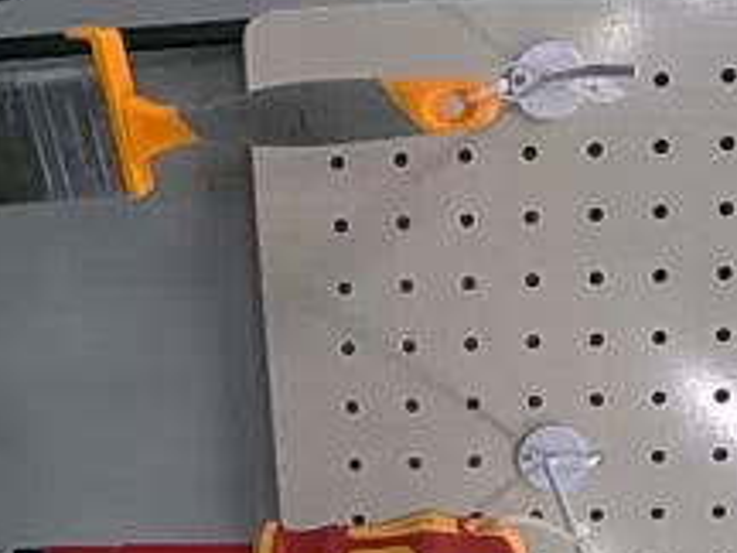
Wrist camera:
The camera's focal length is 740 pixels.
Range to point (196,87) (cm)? 36.2 cm.
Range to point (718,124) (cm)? 32.2 cm.
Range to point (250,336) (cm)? 38.2 cm.
